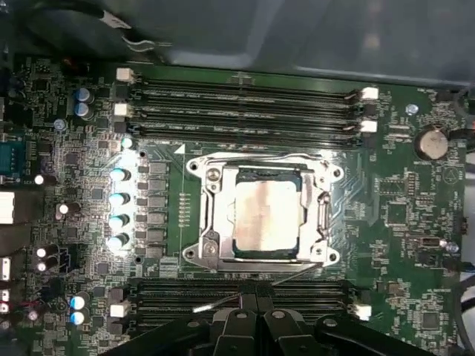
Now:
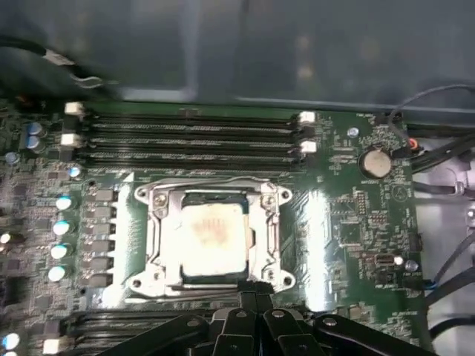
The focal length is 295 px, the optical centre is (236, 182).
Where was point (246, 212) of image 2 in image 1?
[299, 190]
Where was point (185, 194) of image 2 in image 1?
[239, 170]
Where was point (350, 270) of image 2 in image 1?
[393, 249]
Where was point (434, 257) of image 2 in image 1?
[472, 238]
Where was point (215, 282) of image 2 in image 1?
[265, 257]
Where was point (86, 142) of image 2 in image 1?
[139, 112]
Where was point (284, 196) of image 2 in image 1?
[336, 174]
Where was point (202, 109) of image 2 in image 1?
[257, 78]
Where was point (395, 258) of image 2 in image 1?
[441, 241]
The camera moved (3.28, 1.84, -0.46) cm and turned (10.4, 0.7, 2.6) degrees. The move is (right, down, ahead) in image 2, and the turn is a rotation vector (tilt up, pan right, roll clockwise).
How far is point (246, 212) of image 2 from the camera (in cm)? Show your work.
Same point in image 1: (299, 190)
Lens distortion: small
Without the rotation = (299, 190) rotated by (-10.4, -0.7, -2.6) degrees = (298, 241)
Shift in x = 298 - 246 = 52 px
Pixels from centre = 298 - 236 = 62 px
Depth = (focal length · move right - pixels from centre · move ahead) / shift = (295 · 3.28 - 62 · (-0.46)) / 52 = (967.6 - (-28.52)) / 52 = 996.12 / 52 = 19.2 cm
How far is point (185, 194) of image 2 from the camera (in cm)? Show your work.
Same point in image 1: (239, 170)
Lens distortion: small
Without the rotation = (239, 170) rotated by (-10.4, -0.7, -2.6) degrees = (236, 224)
Shift in x = 236 - 185 = 51 px
Pixels from centre = 236 - 236 = 0 px
Depth = (focal length · move right - pixels from centre · move ahead) / shift = (295 · 3.28 - 0 · (-0.46)) / 51 = (967.6 - 0) / 51 = 967.6 / 51 = 19.0 cm
